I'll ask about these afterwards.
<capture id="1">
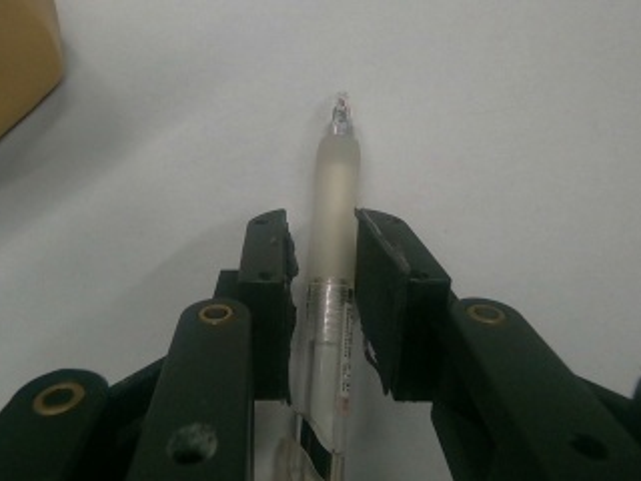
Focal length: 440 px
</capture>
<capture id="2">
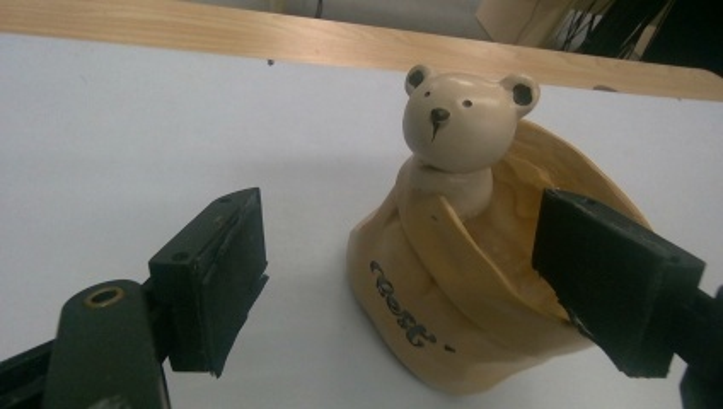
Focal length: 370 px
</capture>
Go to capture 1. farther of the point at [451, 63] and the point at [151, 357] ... the point at [451, 63]
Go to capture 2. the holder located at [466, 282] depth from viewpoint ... 8.6 cm
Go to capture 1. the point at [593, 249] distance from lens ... 12.2 cm
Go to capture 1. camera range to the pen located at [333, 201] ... 9.9 cm
